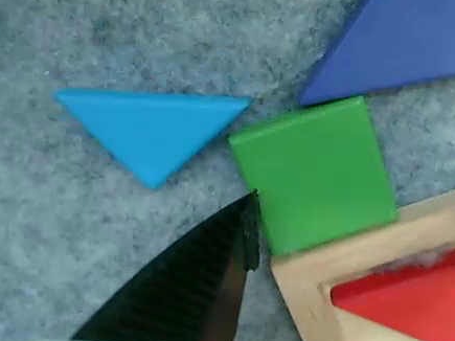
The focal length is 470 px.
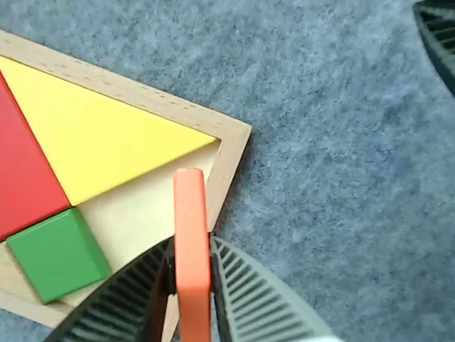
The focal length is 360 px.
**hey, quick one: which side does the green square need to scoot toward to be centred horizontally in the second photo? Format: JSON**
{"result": "right"}

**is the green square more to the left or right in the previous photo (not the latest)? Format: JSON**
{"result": "right"}

